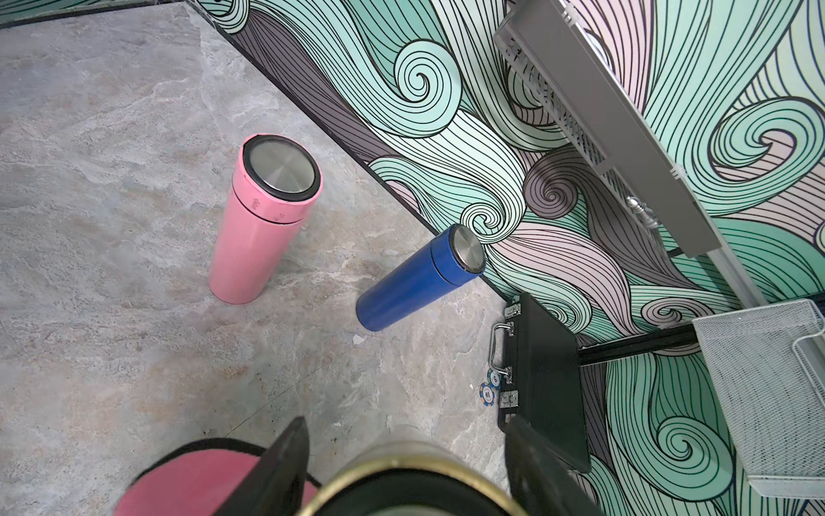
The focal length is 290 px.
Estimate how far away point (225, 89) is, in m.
0.498
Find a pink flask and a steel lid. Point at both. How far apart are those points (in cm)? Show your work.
Pink flask: pixel (276, 178), depth ≈ 22.2 cm
Steel lid: pixel (468, 251), depth ≈ 33.0 cm
Gap across the image ≈ 17.7 cm
Depth gap = 33.0 − 22.2 = 10.8 cm
Straight-line distance = √(gap across the image² + depth gap²) = √(17.7² + 10.8²) = 20.7 cm
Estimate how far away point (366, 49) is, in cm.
52.1
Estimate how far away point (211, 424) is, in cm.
31.1
